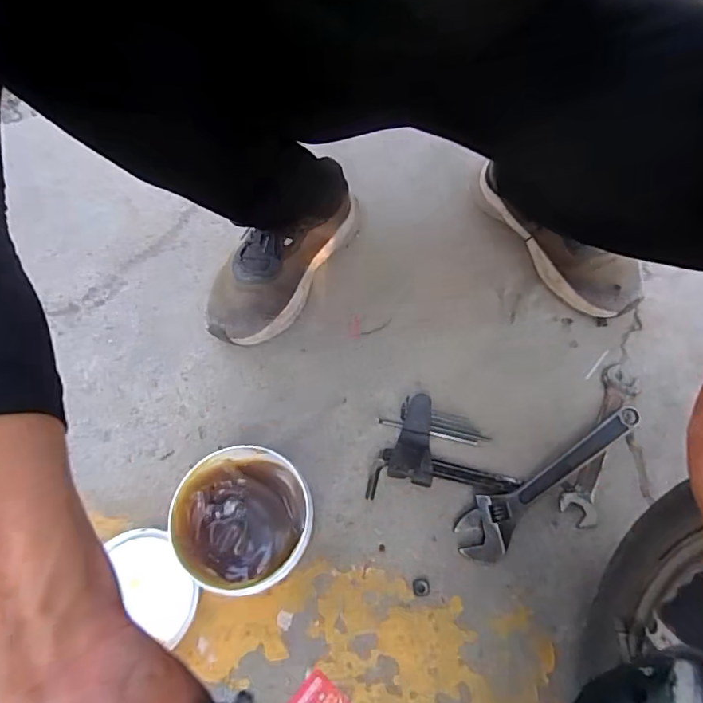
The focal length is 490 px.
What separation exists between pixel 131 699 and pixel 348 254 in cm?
58.6

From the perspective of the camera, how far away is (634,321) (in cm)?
61.5

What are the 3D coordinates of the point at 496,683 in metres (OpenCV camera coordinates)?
(0.135, 0.311, 0.457)

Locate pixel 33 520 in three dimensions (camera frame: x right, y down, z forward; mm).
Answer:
(-112, 59, 171)

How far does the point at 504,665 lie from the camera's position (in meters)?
0.46

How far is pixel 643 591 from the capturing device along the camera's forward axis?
1.346ft

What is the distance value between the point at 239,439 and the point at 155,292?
247 millimetres

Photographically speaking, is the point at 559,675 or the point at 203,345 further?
the point at 203,345

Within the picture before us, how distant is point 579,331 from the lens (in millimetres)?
610

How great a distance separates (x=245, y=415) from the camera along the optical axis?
1.897 feet

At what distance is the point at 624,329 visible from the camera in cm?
61.5

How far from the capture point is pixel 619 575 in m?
0.43

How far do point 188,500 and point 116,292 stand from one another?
0.36 m

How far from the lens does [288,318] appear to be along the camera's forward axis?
24.02 inches

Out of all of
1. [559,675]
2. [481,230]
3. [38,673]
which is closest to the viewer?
[38,673]

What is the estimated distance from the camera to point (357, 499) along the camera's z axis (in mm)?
535

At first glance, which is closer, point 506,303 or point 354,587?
point 354,587

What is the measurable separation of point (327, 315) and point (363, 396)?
0.12 meters

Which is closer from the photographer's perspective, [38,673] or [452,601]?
[38,673]

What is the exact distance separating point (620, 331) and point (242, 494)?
492 mm

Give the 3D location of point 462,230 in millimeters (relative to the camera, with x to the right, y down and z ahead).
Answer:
(160, -174, 701)

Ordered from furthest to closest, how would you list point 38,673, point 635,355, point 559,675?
point 635,355 → point 559,675 → point 38,673

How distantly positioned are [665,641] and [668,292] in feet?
1.45
